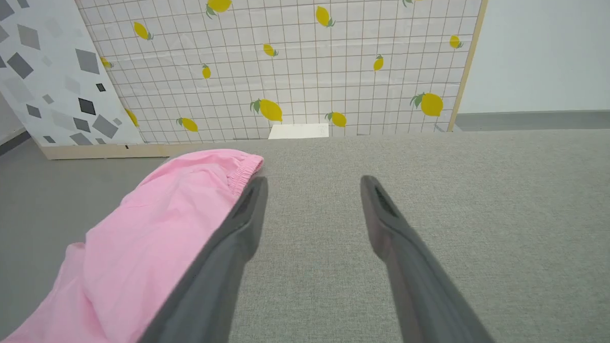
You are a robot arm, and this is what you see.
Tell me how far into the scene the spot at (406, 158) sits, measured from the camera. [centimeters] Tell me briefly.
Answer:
37.1cm from the camera.
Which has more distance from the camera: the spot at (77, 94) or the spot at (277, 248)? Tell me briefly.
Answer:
Looks like the spot at (77, 94).
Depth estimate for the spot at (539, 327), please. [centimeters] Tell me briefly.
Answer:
Close to 19.2cm.
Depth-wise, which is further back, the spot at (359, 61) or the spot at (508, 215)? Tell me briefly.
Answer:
The spot at (359, 61) lies farther out.
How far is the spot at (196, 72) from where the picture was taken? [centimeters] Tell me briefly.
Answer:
82.4cm.
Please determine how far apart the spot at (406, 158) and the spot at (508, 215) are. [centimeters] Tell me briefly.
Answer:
~14.0cm
